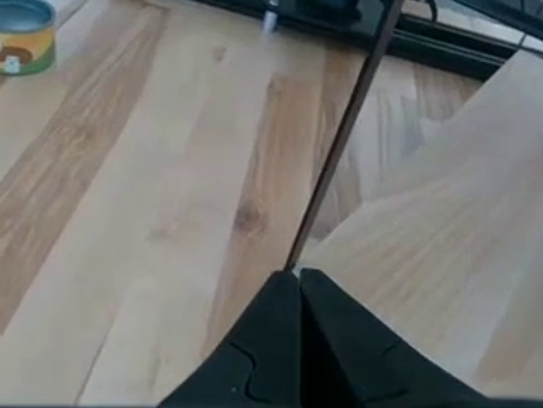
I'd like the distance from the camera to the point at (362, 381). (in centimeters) Around 6.4 centimeters.
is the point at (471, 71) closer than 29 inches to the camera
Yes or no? yes
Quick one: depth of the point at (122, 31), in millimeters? Estimated at 470 millimeters.
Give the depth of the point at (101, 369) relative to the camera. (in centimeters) About 24.0 centimeters.
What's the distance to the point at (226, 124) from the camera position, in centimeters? Maybe 40.7 centimeters.
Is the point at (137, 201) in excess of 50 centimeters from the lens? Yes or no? no
